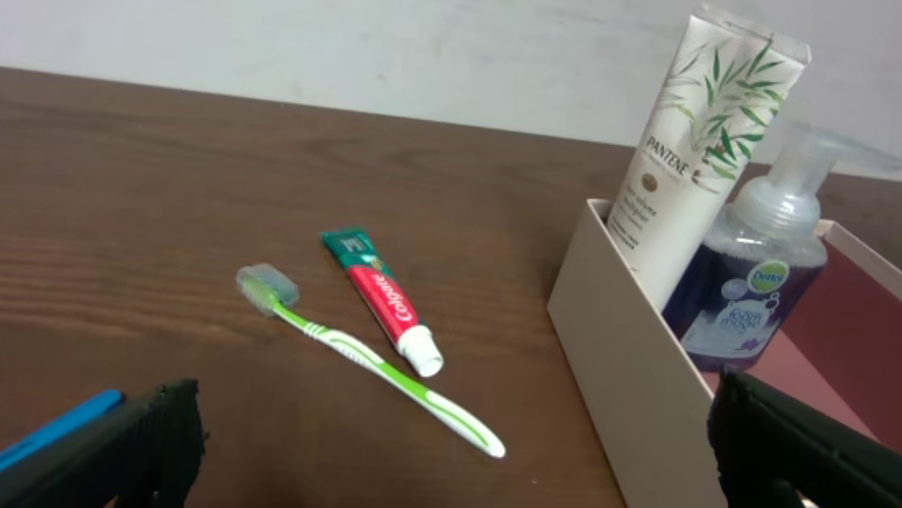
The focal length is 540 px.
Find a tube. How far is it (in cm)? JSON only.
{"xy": [740, 63], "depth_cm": 23.8}
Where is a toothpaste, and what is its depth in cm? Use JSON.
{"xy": [349, 244], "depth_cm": 37.6}
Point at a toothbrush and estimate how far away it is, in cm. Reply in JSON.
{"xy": [268, 288], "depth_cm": 32.6}
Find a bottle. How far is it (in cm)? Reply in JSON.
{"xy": [761, 255], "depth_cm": 29.8}
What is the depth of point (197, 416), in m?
0.096
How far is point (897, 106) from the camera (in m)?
0.657
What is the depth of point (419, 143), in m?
0.563
